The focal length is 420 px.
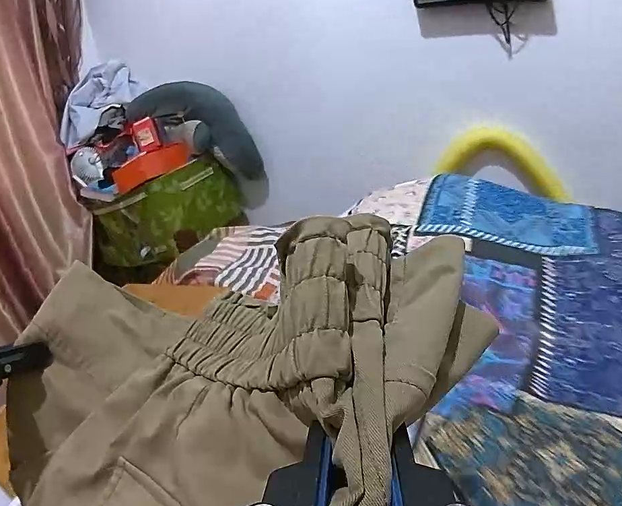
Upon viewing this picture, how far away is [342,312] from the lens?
0.397 feet

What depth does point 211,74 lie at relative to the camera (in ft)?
4.92

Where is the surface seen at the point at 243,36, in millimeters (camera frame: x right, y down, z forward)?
(-259, -803, 1374)

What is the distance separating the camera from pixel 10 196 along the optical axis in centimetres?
127.5

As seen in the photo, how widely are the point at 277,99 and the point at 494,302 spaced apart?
4.030ft

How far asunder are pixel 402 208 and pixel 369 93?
0.84 m

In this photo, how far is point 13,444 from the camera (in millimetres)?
197

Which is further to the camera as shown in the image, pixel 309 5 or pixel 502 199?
pixel 309 5

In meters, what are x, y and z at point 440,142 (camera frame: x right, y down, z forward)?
(0.400, -0.365, 1.257)

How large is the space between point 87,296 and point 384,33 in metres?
1.22

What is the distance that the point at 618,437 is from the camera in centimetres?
21.2

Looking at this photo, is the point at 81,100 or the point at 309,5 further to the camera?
the point at 81,100

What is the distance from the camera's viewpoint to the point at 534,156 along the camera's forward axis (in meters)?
1.13

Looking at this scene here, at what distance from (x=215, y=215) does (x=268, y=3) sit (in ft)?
2.65

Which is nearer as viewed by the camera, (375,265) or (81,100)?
(375,265)

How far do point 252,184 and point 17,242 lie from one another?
3.142 feet

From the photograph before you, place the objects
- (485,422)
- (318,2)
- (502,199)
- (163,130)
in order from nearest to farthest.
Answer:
(485,422), (502,199), (318,2), (163,130)

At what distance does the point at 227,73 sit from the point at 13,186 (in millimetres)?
918

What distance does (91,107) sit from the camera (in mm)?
1597

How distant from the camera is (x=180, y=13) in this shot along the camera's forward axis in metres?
1.42

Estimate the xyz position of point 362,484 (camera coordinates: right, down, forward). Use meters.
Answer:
(0.012, 0.056, 0.090)

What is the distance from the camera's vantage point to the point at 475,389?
29.7 cm

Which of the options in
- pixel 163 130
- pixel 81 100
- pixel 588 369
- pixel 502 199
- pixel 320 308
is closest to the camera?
pixel 320 308
